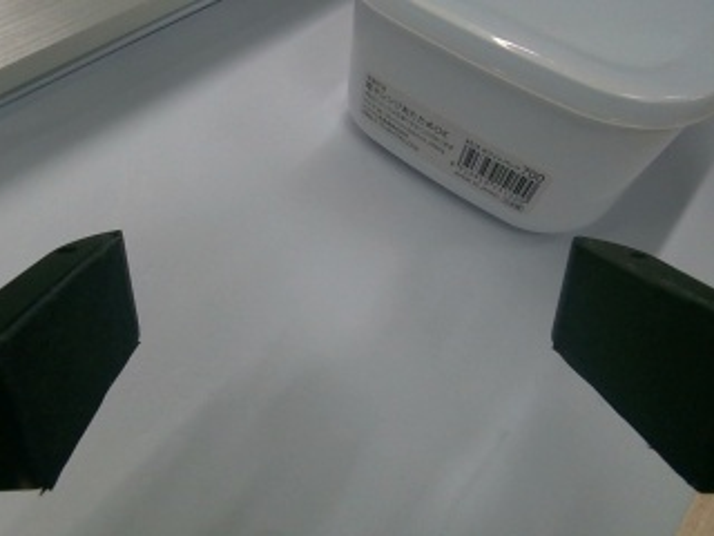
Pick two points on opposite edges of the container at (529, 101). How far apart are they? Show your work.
Actual size ≈ 10.4 cm
Edge pixels: (351, 117), (706, 117)
Apparent size = 706 - 351 = 355 px
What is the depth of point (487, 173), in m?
0.154
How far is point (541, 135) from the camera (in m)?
0.133
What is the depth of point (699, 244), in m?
0.171
